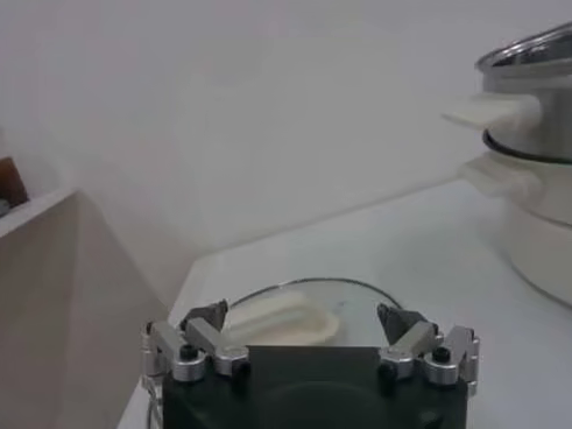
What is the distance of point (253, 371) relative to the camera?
140 millimetres

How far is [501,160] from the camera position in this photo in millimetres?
333

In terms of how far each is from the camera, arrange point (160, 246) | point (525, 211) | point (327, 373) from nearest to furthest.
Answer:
point (327, 373) < point (525, 211) < point (160, 246)

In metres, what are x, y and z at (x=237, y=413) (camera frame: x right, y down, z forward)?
(-0.015, 0.062, 0.120)

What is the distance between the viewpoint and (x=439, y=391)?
129 millimetres

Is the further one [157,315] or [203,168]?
[157,315]

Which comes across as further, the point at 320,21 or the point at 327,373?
the point at 320,21

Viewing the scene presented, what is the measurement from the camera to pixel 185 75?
0.635m

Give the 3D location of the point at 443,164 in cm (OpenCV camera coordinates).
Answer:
(27.7, -8.7, 67.1)

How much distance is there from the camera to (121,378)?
874mm

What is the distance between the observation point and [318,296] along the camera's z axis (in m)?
0.481

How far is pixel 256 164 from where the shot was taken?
0.683m

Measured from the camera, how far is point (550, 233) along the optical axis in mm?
322

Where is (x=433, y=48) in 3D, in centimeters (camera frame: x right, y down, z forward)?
(23.6, -26.5, 60.7)

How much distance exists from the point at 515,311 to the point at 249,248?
0.431 meters

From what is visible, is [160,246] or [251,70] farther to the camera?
[160,246]

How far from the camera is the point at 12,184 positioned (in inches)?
23.17

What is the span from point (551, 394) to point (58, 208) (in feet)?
2.587

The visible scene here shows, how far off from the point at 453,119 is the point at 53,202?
618mm

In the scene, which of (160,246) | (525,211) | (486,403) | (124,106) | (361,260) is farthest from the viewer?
(160,246)

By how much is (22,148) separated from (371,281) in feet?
2.137

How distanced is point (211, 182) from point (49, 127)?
298mm

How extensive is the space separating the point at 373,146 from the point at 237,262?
0.308m
